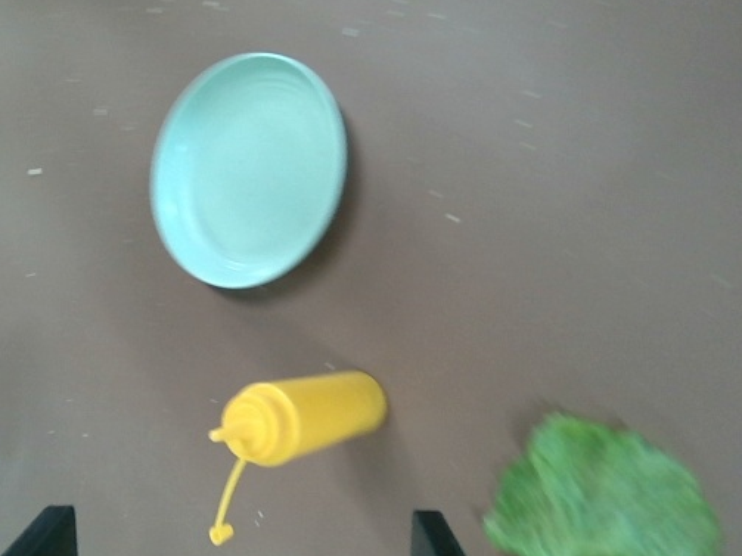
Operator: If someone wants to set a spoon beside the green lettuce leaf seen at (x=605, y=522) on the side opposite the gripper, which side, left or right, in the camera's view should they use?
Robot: right
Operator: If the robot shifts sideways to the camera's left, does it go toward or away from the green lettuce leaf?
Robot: away from
